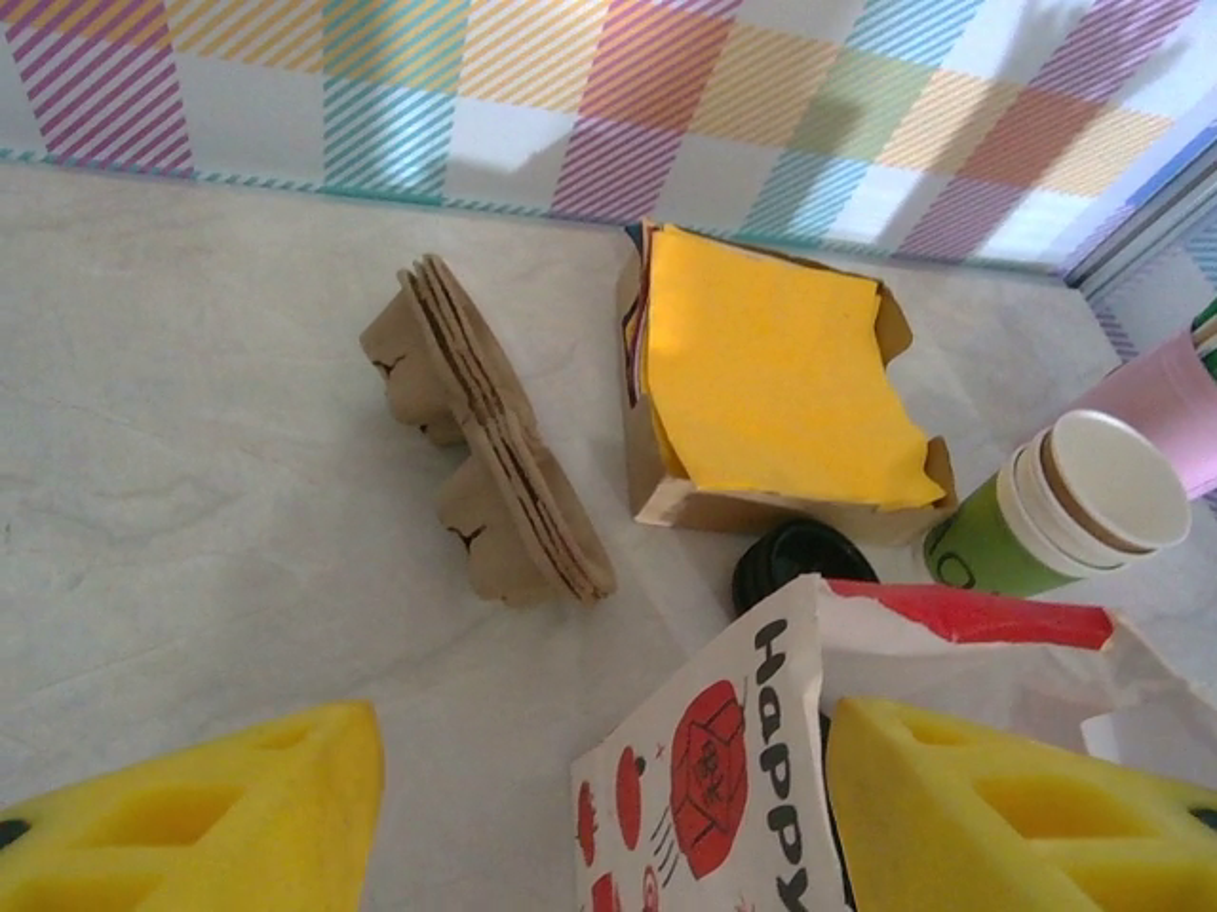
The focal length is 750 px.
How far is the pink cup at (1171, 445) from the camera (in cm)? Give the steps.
Real size ≈ 10.0 cm
Opposite edges: (1126, 366), (1199, 494)
Size in the image = √((1199 - 1126)² + (494 - 366)²) = 147 px
Depth = focal length · real size / size in the image = 750 · 10.0 / 147 = 51.0 cm
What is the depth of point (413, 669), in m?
0.390
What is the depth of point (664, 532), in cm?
47.6
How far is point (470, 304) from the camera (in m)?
0.472
